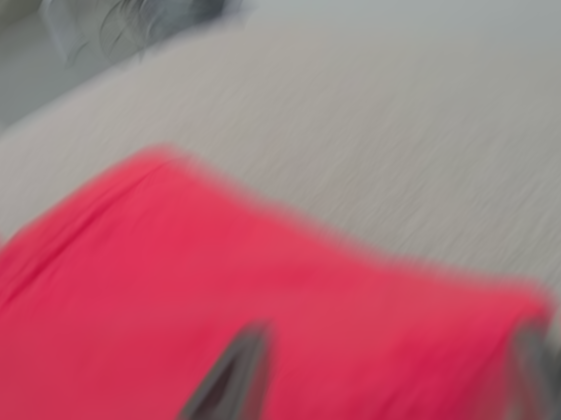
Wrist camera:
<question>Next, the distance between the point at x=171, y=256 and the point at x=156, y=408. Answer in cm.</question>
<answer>6.5 cm.</answer>
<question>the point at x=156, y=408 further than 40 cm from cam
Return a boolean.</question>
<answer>False</answer>
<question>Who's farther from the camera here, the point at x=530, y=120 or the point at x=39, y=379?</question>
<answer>The point at x=530, y=120.</answer>
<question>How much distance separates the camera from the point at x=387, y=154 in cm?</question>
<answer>29.5 cm.</answer>
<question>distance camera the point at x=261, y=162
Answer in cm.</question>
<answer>32.9 cm.</answer>
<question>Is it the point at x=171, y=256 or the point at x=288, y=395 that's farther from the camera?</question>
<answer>The point at x=171, y=256.</answer>
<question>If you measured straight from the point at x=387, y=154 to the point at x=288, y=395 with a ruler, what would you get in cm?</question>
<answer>18.1 cm.</answer>
